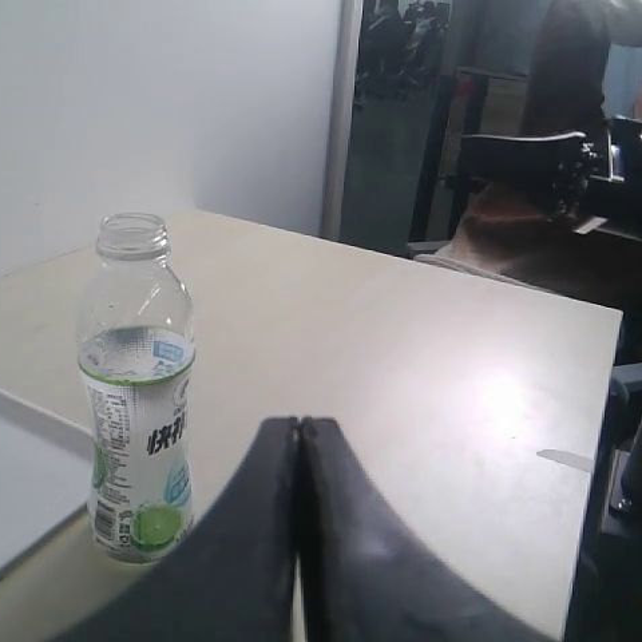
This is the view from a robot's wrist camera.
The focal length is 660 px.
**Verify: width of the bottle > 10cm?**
no

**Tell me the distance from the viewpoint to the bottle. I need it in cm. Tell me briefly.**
Close to 37.7cm.

